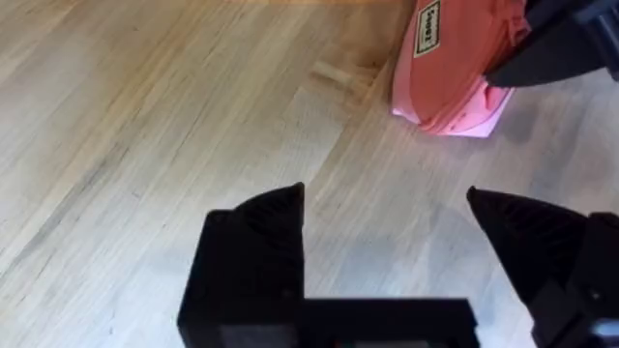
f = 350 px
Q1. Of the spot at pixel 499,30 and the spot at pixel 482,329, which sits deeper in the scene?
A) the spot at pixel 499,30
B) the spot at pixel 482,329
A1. B) the spot at pixel 482,329

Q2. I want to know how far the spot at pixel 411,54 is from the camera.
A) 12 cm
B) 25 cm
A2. B) 25 cm

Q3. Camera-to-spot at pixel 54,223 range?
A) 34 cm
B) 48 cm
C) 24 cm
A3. C) 24 cm

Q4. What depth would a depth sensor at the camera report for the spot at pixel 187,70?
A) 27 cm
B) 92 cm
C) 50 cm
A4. A) 27 cm

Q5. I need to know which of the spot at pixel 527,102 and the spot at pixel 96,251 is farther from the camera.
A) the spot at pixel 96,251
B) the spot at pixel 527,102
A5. B) the spot at pixel 527,102

